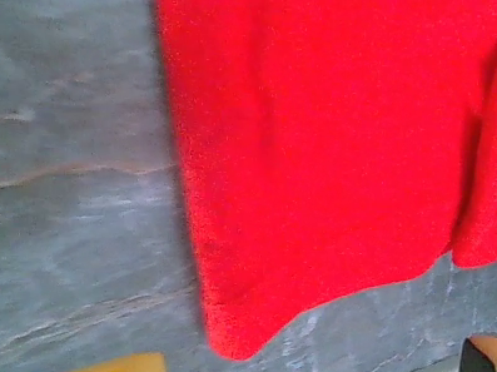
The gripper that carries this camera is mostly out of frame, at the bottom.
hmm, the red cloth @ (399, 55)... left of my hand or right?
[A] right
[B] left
A
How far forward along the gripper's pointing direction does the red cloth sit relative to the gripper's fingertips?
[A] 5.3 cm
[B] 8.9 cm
B
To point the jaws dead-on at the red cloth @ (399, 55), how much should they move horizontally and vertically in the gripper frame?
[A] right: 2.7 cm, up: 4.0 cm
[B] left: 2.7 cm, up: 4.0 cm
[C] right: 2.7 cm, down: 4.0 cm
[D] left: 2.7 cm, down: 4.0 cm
A
